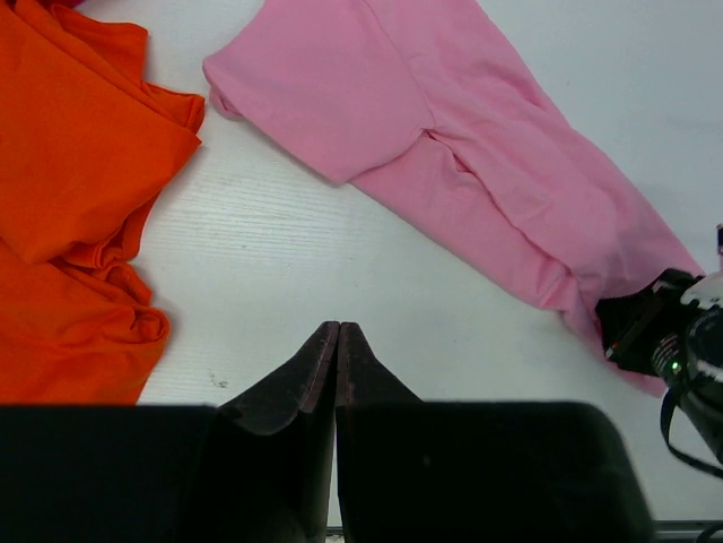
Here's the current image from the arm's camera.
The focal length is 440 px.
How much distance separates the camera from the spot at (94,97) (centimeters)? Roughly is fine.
34 centimeters
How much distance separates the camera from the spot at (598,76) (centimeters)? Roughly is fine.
48 centimeters
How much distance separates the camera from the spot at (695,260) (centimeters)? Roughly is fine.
49 centimeters
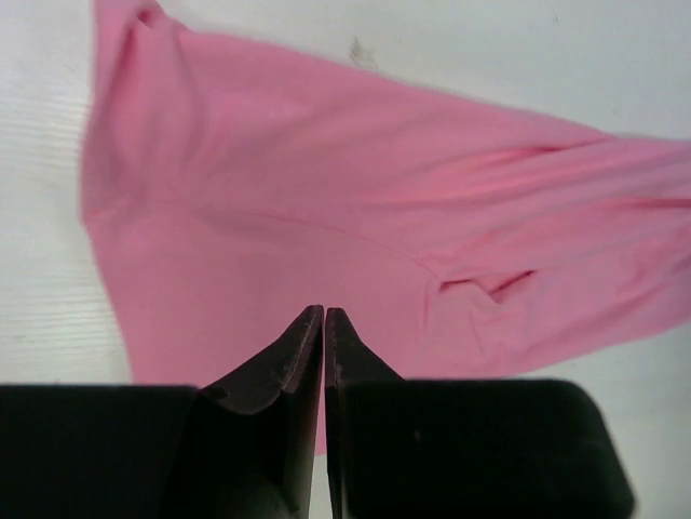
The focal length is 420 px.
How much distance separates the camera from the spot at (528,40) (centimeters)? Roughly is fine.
27 centimeters
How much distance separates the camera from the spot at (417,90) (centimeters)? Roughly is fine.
26 centimeters
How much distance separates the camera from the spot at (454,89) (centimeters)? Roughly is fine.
27 centimeters
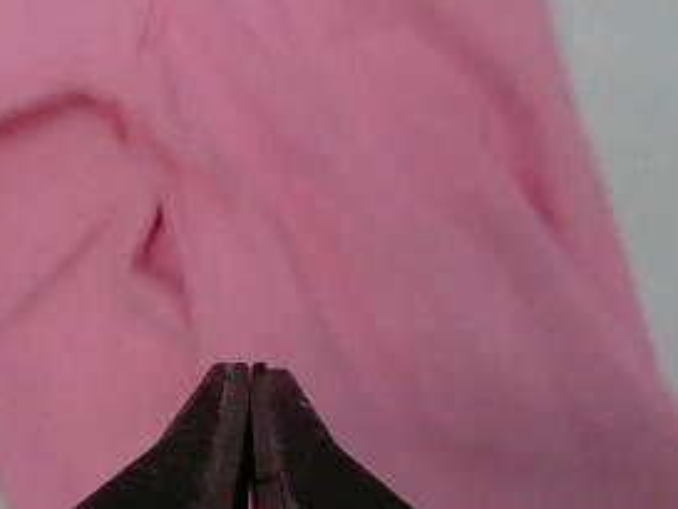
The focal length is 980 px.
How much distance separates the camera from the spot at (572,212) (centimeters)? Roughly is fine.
29 centimeters
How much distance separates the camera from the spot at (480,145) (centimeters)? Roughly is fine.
29 centimeters
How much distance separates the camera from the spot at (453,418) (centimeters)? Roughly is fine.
28 centimeters
